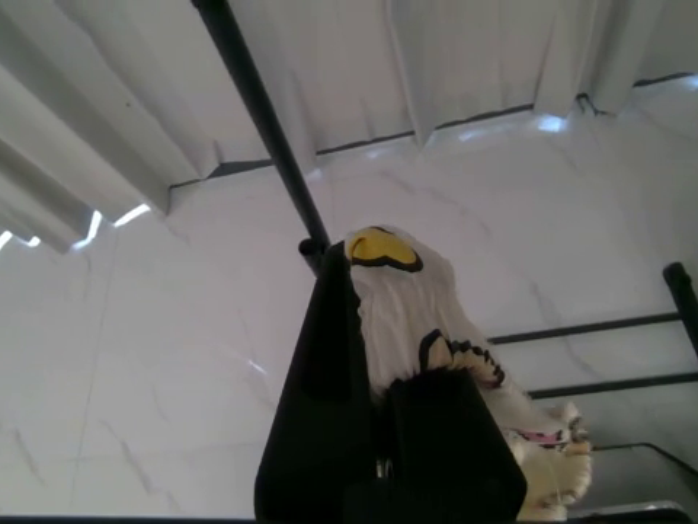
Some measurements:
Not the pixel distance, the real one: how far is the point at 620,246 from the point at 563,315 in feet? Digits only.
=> 0.8
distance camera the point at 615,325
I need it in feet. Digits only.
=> 3.9
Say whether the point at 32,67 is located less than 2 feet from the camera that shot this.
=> no
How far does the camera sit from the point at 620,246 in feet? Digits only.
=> 4.2
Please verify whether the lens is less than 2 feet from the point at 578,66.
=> no
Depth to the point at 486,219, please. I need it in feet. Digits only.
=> 4.5
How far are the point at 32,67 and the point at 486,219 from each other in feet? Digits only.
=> 4.2
